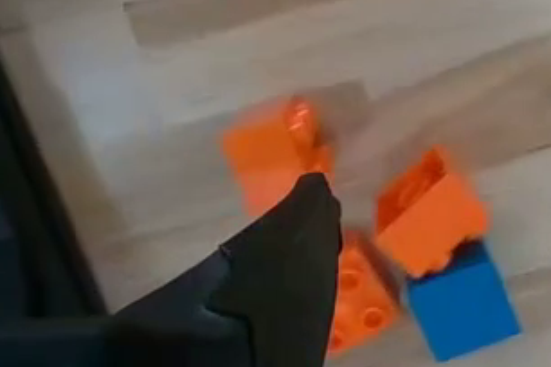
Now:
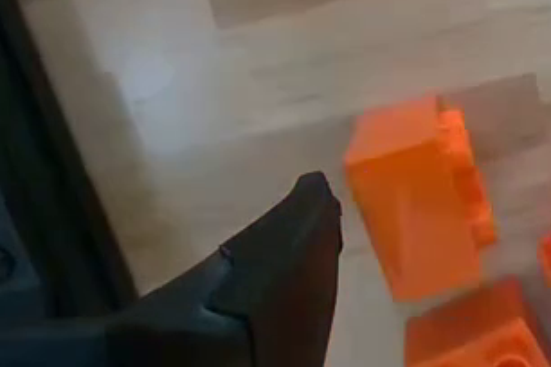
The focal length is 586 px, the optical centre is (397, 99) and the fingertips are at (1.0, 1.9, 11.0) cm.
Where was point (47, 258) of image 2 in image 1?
[16, 217]
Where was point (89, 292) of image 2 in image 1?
[47, 243]
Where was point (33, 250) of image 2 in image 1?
[7, 211]
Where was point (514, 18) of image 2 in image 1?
[347, 40]
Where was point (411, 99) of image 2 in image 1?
[279, 99]
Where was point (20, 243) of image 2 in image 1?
out of view
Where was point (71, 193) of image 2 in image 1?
[30, 172]
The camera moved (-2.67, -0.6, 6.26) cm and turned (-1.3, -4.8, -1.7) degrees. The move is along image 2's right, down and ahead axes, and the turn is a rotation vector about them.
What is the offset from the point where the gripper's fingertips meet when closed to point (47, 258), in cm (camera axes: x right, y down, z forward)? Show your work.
In image 1: (16, 217)
Lens distortion: small
Corrected for the turn = (16, 217) rotated by (1.3, 4.8, 1.7) degrees = (81, 188)
Parallax in y = 188 - 258 = -70 px
Pixels from centre = 188 - 99 = 89 px
Depth = (focal length * move down - pixels from centre * move ahead) / parallax = (586 * (-0.6) - 89 * 6.26) / (-70) = (-351.6 - 557.14) / (-70) = -908.74 / (-70) = 13.0 cm
Right of the camera: about -7.9 cm
Down from the camera: about 3.6 cm
From the fingertips = (right, down, depth) - fingertips = (-7.9, 3.6, 13.0) - (1.0, 1.9, 11.0) = (-8.9, 1.7, 2.0) cm
If I closed now, would that point be between the fingertips? no
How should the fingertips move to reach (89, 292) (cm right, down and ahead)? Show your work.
In image 1: (47, 243)
Lens distortion: small
Corrected for the turn = (47, 243) rotated by (1.3, 4.8, 1.7) degrees = (108, 214)
Parallax in y = 214 - 292 = -78 px
Pixels from centre = 214 - 99 = 115 px
Depth = (focal length * move down - pixels from centre * move ahead) / parallax = (586 * (-0.6) - 115 * 6.26) / (-78) = (-351.6 - 719.9) / (-78) = -1071.5 / (-78) = 13.7 cm
Right of the camera = (x - centre x) * depth / focal length = (89 - 397) * 13.7 / 586 = -7.2 cm
Down from the camera = (y - centre y) * depth / focal length = (292 - 99) * 13.7 / 586 = 4.5 cm
From the fingertips = (right, down, depth) - fingertips = (-7.2, 4.5, 13.7) - (1.0, 1.9, 11.0) = (-8.2, 2.6, 2.7) cm
If I closed now, would that point be between the fingertips? no
